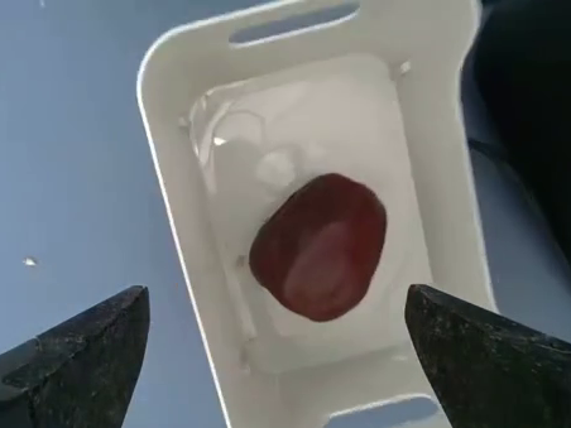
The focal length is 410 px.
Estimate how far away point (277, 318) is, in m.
0.249
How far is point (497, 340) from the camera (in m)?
0.075
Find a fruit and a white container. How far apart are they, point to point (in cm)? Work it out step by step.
Fruit: at (321, 246), depth ≈ 19.2 cm
White container: at (176, 87), depth ≈ 19.7 cm
Offset across the image ≈ 10.3 cm
Depth offset = 19.7 - 19.2 = 0.5 cm
Total distance = √(offset across the image² + depth offset²) = √(10.3² + 0.5²) = 10.3 cm
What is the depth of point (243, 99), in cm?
23.6
